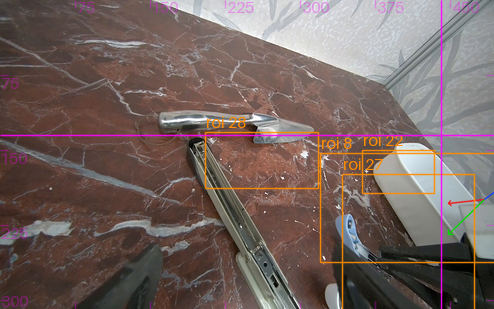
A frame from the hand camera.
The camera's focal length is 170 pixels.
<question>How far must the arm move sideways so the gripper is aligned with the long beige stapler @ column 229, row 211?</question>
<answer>left by 0.6 inches</answer>
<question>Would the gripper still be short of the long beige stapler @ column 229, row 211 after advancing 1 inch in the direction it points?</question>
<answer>yes</answer>
